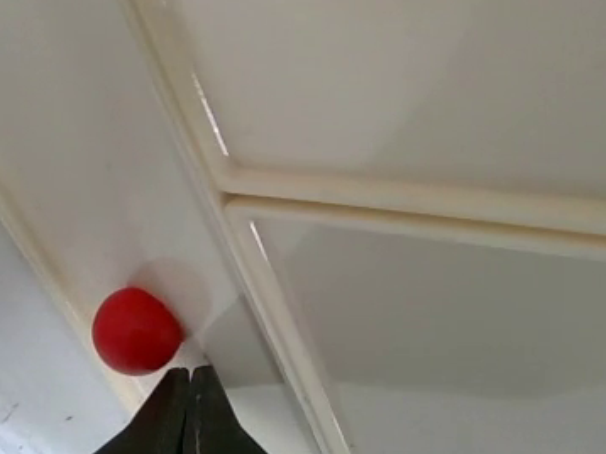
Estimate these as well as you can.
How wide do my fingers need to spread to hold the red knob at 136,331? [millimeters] 19mm
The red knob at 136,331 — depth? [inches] 5.5in
